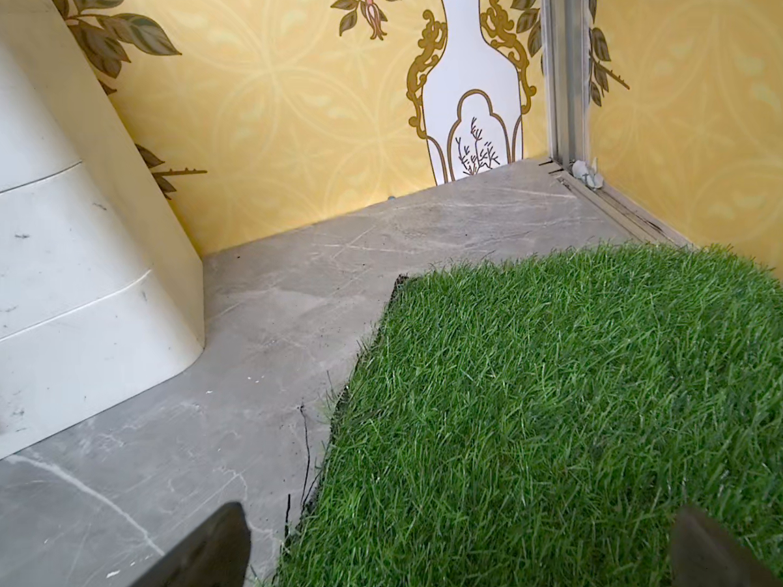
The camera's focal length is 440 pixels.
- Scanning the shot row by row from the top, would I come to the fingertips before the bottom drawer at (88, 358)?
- No.
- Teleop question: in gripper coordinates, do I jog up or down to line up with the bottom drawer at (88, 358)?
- Down.
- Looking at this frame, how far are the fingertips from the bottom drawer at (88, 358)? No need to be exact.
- 32 centimeters.
